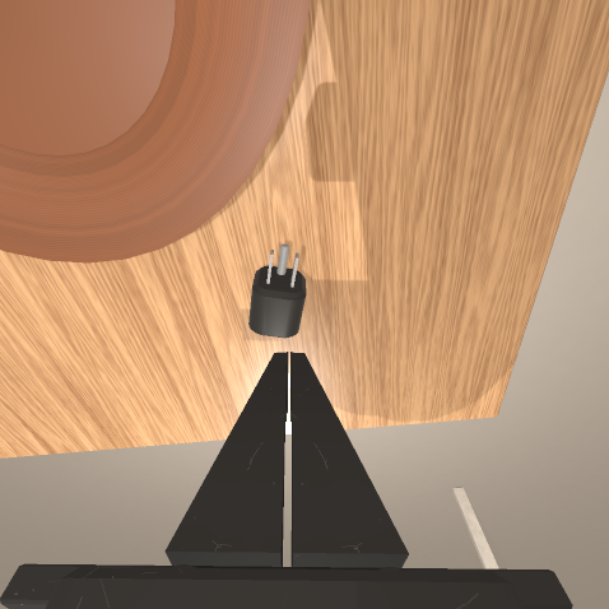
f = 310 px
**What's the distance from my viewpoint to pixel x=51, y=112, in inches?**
5.3 inches

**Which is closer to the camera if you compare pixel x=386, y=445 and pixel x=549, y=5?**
pixel x=549, y=5

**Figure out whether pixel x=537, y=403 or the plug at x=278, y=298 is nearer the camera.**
the plug at x=278, y=298

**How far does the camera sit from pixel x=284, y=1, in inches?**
4.4 inches

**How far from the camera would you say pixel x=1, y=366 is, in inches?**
8.7 inches

